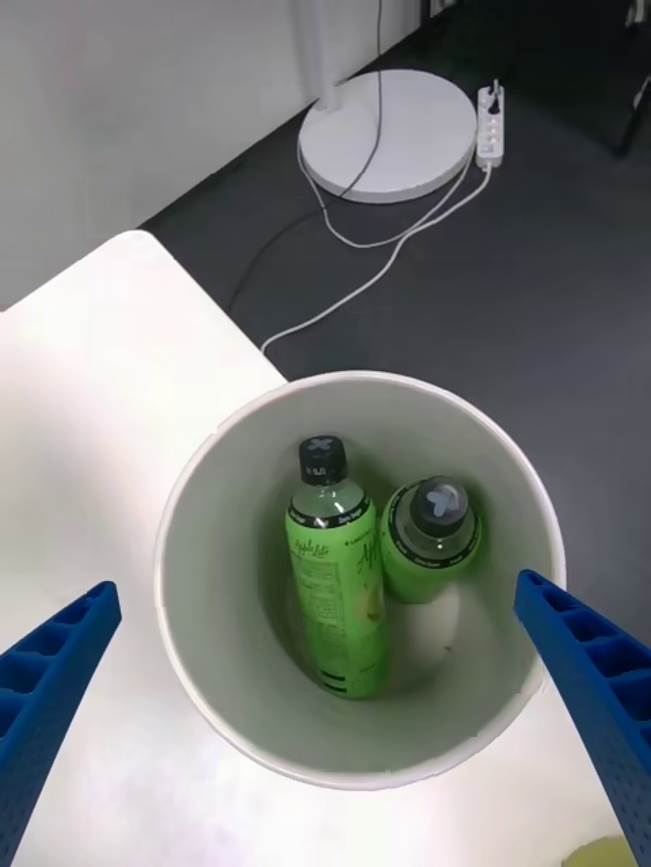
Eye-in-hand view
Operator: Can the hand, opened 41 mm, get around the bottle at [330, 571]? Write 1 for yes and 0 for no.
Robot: 0
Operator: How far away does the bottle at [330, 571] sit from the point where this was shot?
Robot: 356 mm
